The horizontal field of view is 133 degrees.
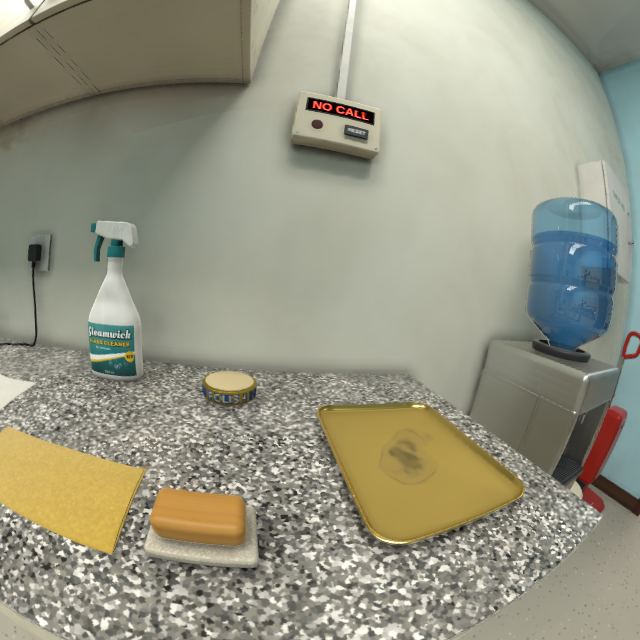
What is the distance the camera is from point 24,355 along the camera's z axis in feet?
1.119

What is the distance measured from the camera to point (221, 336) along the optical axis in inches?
20.54

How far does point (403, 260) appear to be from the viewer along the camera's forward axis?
57.3 cm

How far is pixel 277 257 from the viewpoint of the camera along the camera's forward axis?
518 mm

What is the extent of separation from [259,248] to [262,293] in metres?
0.088

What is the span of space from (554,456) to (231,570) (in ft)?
2.098

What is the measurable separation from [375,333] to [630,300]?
1.964m

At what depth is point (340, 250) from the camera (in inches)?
21.29

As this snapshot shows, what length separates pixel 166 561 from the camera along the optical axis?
0.394 ft

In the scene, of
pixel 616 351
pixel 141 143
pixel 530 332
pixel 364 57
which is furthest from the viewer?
pixel 616 351

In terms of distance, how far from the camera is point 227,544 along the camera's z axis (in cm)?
13.6

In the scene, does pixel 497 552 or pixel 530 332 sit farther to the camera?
pixel 530 332

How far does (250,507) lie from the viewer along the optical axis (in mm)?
185

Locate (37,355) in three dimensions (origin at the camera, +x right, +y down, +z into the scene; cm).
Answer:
(-61.0, 7.7, 36.3)

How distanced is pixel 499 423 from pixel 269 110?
0.922 meters

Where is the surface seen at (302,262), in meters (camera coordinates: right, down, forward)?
(-0.034, -0.113, 0.530)

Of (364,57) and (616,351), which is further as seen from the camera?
(616,351)

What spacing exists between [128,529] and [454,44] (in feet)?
4.141

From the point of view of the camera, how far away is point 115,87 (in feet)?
1.113

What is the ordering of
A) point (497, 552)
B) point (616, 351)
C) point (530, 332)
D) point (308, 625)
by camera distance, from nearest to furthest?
point (308, 625) → point (497, 552) → point (530, 332) → point (616, 351)

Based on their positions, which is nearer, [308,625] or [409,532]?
[308,625]

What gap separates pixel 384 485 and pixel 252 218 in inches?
19.11

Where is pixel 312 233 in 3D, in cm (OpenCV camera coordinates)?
(-1.5, -17.0, 52.3)
